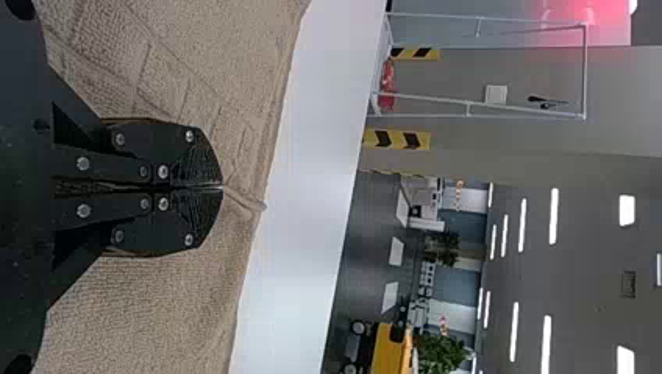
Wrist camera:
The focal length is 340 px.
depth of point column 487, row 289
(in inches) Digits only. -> 459.5
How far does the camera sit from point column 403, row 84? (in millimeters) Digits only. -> 2290
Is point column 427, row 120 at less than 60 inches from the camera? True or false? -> False.
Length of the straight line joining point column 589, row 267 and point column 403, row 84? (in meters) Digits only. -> 3.701
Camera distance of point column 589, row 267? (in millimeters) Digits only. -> 4175
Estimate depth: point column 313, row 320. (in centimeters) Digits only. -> 47.2
